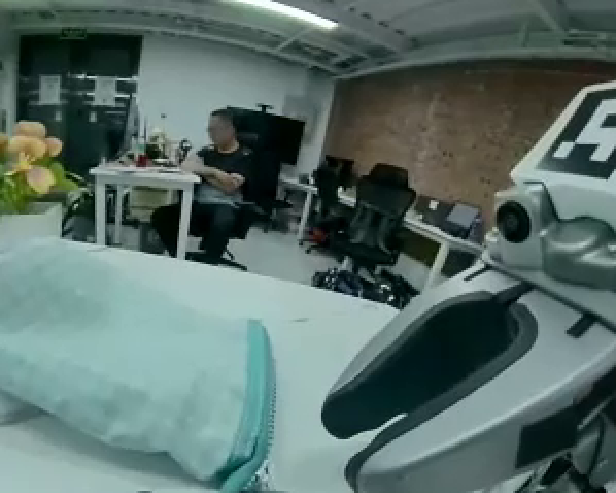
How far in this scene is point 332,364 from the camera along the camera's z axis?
0.776ft

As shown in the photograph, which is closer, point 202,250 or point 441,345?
point 441,345

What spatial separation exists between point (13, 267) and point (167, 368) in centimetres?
10.0

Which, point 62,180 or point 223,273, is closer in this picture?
point 62,180

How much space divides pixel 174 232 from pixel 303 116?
3.71 metres

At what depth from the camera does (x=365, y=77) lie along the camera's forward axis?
4.79 meters

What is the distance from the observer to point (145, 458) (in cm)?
10.2

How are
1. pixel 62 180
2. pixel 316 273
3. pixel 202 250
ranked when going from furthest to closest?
pixel 316 273 → pixel 202 250 → pixel 62 180

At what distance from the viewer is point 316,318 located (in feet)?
1.01

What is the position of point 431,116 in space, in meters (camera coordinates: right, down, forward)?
(1.497, -1.556, 3.923)

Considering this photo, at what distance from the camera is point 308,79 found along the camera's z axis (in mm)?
4915

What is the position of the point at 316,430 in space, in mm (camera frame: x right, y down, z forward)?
(10, 102, 161)

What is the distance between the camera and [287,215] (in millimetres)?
4408

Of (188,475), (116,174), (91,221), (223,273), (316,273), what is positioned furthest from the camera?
(316,273)

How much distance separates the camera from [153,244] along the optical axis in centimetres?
234.2

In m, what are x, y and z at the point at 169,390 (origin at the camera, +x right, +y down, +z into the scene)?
(-0.059, 0.063, 0.118)

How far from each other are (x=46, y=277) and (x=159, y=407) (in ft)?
0.33

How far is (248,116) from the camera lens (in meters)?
4.42

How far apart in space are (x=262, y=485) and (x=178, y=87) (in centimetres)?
505.6

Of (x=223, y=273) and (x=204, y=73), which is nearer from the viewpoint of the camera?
(x=223, y=273)

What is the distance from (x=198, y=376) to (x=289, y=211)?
431.9cm

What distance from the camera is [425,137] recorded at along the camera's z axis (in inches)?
155.76

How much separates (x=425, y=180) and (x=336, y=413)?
4068 millimetres
